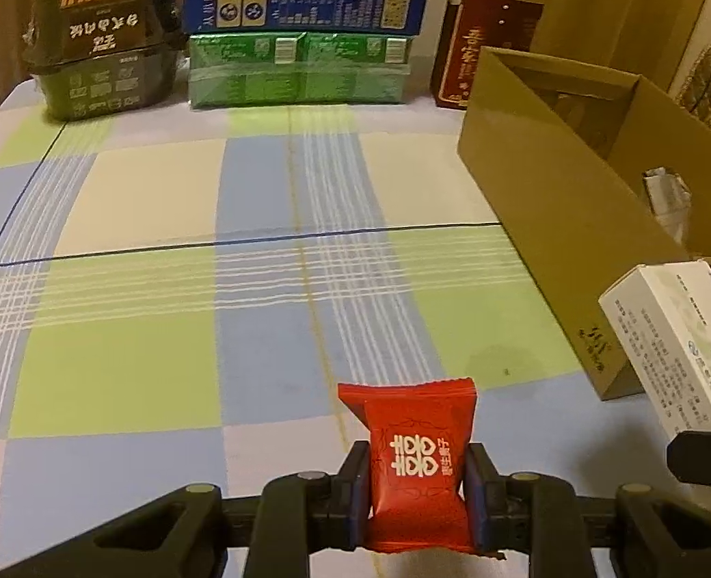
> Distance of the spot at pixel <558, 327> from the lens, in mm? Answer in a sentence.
The range from the camera to the spot at pixel <558, 327> is 370 mm.
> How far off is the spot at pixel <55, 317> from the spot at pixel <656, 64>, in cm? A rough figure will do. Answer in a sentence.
The direct distance between the spot at pixel <656, 64> and the spot at pixel <55, 317> works out to 112 cm.
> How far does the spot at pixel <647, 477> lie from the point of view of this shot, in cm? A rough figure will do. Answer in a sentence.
The camera is separated from the spot at pixel <647, 477> by 28 cm.
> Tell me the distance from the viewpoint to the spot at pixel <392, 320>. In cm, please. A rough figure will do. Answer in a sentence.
The distance from the camera to the spot at pixel <392, 320> is 36 cm.
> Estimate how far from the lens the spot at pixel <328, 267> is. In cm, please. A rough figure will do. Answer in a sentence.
Seen from the camera, the spot at pixel <328, 267> lies at a depth of 40 cm.
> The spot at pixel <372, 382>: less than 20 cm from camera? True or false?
false
